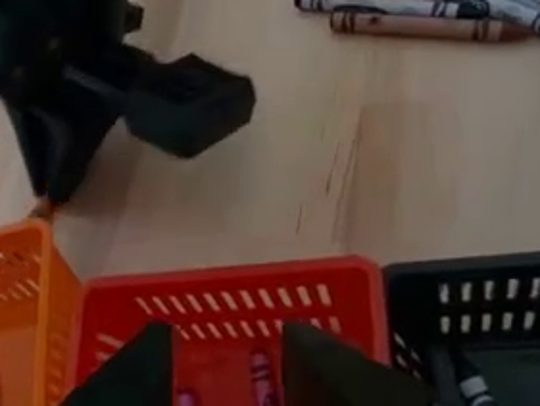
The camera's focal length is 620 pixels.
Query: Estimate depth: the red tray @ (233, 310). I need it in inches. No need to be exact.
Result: Approximately 10 in.
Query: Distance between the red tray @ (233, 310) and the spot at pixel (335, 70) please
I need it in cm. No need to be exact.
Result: ~14 cm
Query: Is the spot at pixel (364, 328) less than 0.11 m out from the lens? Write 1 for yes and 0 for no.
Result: 0
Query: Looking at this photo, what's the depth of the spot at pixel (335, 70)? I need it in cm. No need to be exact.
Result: That's 32 cm.
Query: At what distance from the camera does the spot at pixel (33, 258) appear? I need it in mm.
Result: Close to 270 mm.
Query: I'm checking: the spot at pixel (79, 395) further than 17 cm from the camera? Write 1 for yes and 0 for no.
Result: 0
